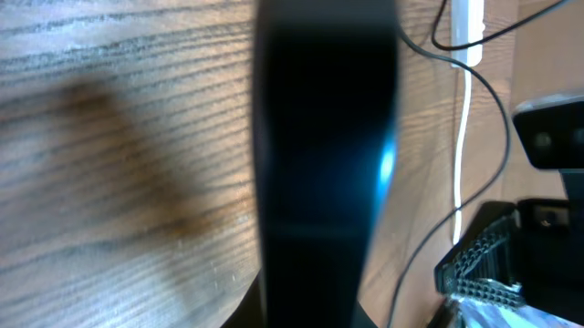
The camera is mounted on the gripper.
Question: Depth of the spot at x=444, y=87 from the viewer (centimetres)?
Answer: 41.2 centimetres

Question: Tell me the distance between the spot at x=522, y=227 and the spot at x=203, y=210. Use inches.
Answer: 8.1 inches

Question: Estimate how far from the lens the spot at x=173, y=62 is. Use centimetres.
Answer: 15.0 centimetres

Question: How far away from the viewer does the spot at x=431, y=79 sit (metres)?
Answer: 0.377 metres

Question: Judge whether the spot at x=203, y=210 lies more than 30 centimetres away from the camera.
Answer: no

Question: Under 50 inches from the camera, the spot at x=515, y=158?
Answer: yes

